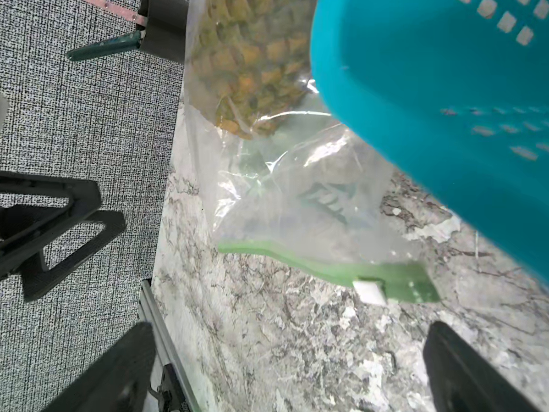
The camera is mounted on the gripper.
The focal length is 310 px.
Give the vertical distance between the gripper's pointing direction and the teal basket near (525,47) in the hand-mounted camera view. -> up 72 mm
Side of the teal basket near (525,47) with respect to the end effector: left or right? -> right
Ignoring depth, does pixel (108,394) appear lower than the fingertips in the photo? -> yes
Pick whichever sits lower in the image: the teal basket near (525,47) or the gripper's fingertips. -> the gripper's fingertips
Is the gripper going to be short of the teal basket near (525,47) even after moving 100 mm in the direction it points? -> no
